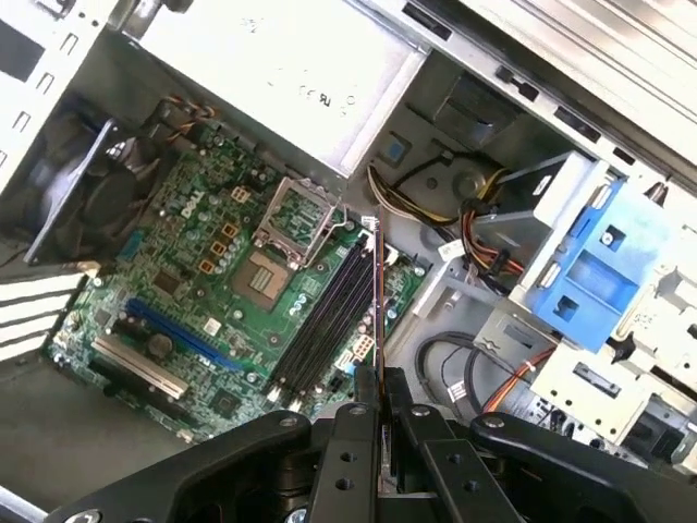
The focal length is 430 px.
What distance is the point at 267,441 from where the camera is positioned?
0.10 meters

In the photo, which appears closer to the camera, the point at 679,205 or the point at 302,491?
the point at 302,491

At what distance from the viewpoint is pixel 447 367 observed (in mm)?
393

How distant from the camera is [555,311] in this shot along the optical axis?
0.739 feet

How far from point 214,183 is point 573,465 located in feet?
1.11

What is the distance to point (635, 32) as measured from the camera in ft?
0.68

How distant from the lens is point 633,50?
20.8 cm

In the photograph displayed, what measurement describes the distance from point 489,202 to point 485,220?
0.02m

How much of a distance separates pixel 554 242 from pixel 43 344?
40.7cm

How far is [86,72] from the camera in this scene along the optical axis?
211 mm

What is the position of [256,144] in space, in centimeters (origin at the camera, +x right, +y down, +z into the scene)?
(-8.0, -10.5, 37.0)

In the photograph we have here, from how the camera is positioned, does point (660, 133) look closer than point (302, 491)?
No

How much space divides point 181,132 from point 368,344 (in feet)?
0.74

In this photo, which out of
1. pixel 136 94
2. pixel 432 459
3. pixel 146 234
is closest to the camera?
pixel 432 459

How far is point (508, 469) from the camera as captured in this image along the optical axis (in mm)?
102

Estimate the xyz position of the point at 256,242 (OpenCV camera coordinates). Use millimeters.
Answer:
(-79, -21, 366)

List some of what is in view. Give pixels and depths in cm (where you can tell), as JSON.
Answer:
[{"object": "fan", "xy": [93, 201], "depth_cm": 25.1}, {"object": "ram", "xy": [378, 288]}, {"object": "black slot rails", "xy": [325, 318], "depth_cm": 36.7}]

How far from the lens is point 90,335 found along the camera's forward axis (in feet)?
1.21
